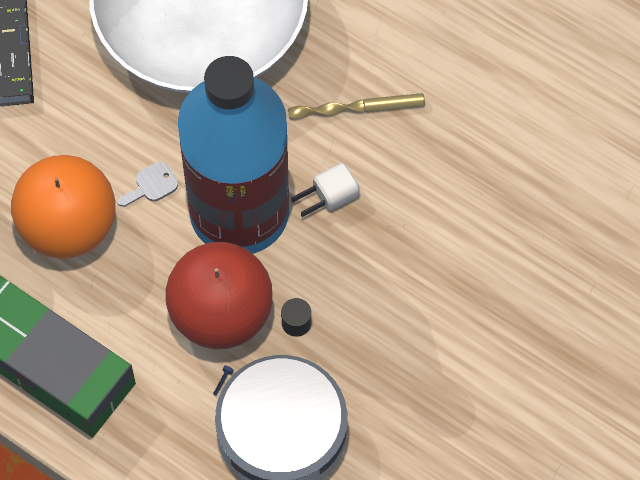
1. Tell me how far into the scene the bottle at [235, 157] sits, measured from the camera. Use a full sentence.
Looking through the camera, the bottle at [235, 157] is about 1.32 m away.
2. If I drew a straight line from the charger at [331, 189] to the cap at [296, 317], how long would it be? Use a full sentence.
The 3D distance between the charger at [331, 189] and the cap at [296, 317] comes to 0.10 m.
3. Under 3.1 m from the camera, point [77, 344]? Reply YES or NO.
YES
4. distance from camera to point [51, 379]? Use a full sentence.
Judging by eye, point [51, 379] is 1.37 m from the camera.
